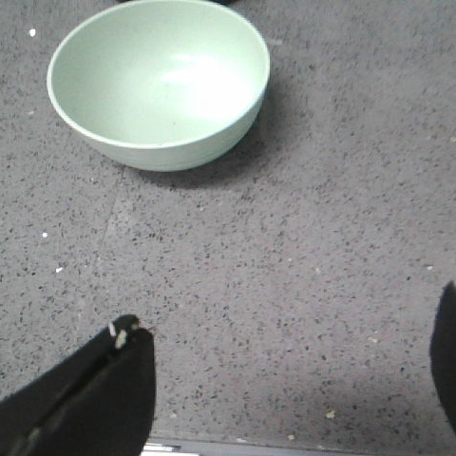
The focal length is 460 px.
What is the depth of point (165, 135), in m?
0.32
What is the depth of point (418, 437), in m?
0.23
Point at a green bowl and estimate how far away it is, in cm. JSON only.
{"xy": [158, 80], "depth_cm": 34.8}
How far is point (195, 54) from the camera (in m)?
0.34
